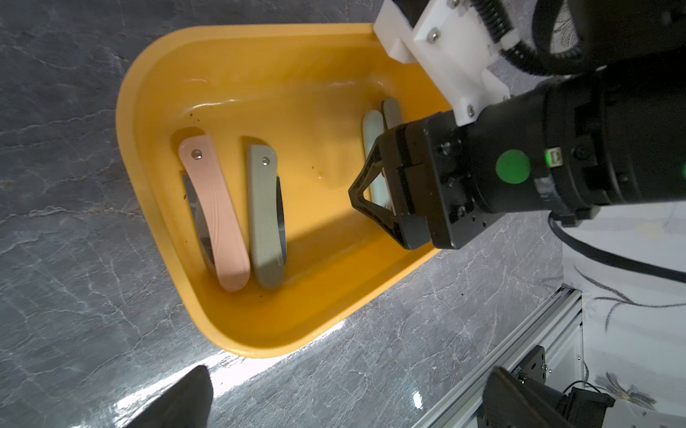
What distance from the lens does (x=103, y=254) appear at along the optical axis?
16.4cm

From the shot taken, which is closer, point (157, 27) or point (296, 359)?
point (157, 27)

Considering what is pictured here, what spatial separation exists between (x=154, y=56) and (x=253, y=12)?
115 mm

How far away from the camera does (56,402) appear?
0.504 feet

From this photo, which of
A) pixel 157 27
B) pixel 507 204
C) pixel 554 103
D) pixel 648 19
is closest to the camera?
pixel 648 19

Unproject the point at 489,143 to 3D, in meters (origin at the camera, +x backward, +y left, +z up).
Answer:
(-0.138, -0.071, 0.032)

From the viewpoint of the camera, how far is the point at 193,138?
7.09 inches

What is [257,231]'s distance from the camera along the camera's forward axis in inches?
7.99

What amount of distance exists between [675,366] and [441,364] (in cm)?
52.9

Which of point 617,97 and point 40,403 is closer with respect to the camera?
point 617,97

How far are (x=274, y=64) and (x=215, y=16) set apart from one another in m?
0.056

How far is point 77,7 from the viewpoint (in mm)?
158

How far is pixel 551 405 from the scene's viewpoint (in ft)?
1.257

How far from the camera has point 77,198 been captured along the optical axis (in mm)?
158

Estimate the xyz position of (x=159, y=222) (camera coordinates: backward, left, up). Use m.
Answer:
(-0.125, 0.081, -0.004)

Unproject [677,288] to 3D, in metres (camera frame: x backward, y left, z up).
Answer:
(-0.489, -0.588, -0.123)

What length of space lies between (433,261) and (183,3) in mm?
317

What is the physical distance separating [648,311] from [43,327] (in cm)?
83.9

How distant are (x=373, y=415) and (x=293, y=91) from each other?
0.302m

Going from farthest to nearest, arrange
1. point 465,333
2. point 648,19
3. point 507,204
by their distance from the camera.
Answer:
point 465,333 > point 507,204 > point 648,19

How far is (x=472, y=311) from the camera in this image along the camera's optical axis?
1.268 ft

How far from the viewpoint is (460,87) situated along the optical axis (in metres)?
0.149
